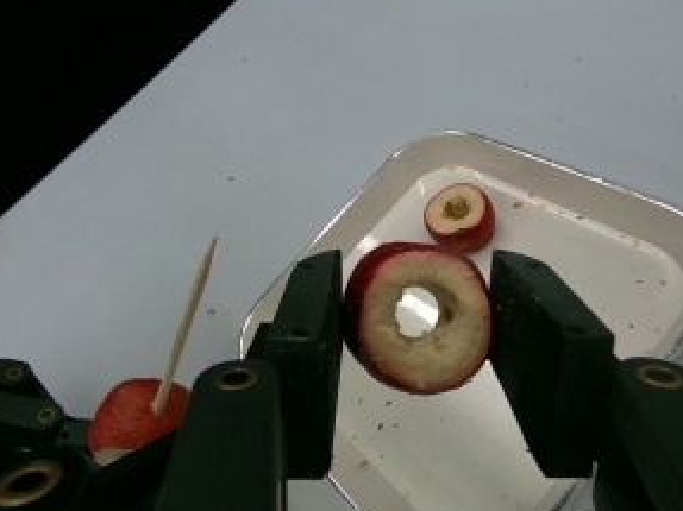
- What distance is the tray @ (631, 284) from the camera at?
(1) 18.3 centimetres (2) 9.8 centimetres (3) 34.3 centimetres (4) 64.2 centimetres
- 1
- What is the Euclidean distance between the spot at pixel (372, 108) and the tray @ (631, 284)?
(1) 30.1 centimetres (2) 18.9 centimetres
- 2
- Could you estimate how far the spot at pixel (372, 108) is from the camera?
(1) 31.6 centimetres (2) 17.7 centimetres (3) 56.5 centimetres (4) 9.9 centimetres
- 1
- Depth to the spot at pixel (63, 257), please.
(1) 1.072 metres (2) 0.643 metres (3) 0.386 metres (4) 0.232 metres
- 3
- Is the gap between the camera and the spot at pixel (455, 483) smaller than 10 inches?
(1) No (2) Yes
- 2
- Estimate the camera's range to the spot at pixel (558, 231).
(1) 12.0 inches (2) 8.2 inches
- 2
